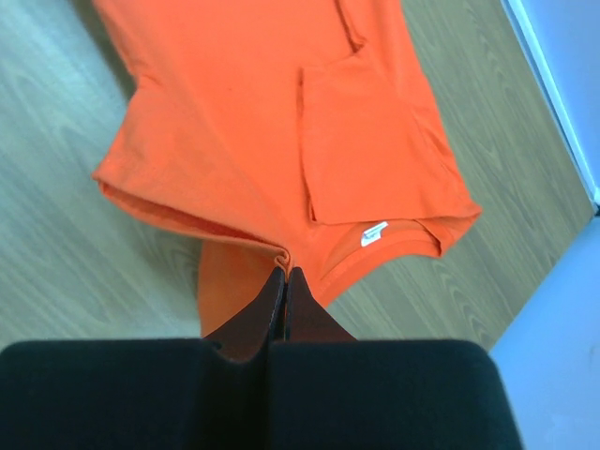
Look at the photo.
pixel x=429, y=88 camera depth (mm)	430
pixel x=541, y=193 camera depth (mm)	523
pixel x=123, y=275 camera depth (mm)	303
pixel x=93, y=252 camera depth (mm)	294
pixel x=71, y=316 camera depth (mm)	289
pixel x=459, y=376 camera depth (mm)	32
